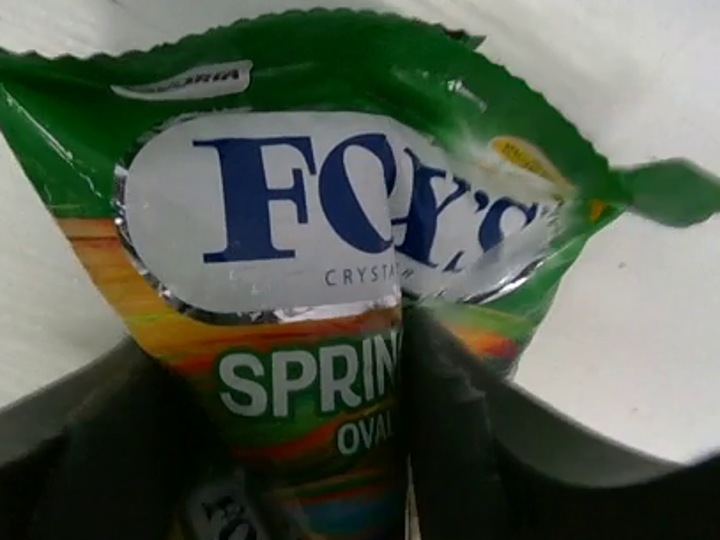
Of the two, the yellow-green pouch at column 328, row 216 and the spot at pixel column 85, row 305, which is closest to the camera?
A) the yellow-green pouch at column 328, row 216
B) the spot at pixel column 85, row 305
A
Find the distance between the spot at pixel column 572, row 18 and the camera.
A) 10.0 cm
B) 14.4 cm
B
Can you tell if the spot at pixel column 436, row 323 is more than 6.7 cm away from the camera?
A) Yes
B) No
A
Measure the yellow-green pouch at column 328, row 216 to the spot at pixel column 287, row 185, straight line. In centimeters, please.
0.8 cm
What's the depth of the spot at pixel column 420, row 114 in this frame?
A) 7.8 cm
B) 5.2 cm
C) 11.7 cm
C
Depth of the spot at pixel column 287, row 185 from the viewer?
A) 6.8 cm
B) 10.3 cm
B
